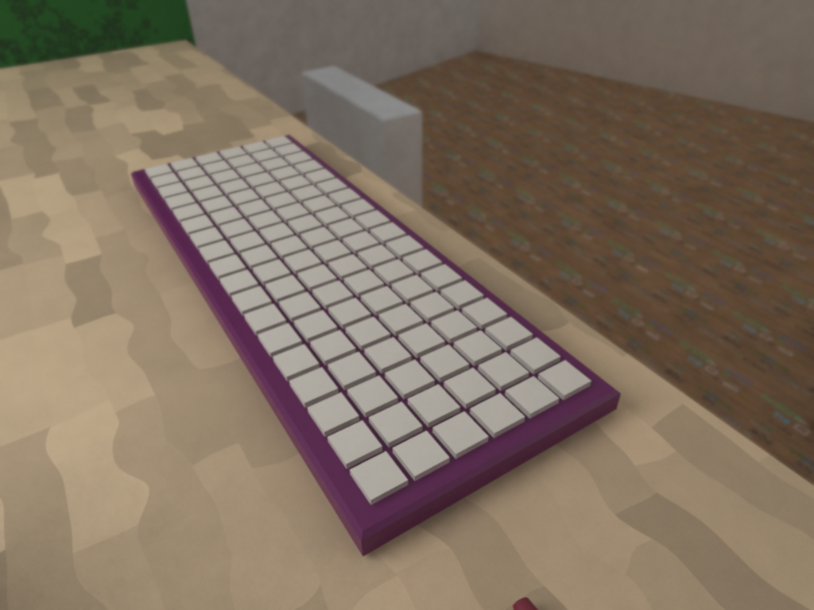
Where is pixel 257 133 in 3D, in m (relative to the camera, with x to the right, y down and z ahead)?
(-0.135, -0.155, 0.545)

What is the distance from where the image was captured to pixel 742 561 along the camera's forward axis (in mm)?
215

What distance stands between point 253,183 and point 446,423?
0.841 feet

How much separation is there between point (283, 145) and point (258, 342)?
239 mm

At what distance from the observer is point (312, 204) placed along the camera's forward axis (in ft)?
1.31

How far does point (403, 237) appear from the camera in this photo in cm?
36.3

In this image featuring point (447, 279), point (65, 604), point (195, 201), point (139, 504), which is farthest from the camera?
point (195, 201)

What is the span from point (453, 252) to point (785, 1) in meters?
3.04

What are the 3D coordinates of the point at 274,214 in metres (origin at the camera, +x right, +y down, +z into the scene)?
(-0.085, -0.059, 0.389)

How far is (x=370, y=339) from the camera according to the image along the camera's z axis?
0.29 meters

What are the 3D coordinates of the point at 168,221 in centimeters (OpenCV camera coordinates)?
(-15.4, -5.4, 39.0)

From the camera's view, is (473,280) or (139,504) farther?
(473,280)

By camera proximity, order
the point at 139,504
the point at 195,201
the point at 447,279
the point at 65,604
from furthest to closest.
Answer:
the point at 195,201 → the point at 447,279 → the point at 139,504 → the point at 65,604

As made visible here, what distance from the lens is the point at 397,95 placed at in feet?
10.30

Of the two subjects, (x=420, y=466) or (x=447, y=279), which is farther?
(x=447, y=279)

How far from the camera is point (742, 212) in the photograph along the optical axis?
6.901 feet

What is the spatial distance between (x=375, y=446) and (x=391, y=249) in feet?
0.48

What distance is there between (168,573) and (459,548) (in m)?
0.10

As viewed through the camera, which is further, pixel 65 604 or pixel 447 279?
pixel 447 279

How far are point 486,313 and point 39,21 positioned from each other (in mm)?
717

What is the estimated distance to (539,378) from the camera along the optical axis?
26.9 cm

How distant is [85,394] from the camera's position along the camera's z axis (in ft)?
0.94

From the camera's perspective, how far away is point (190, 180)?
0.43 metres
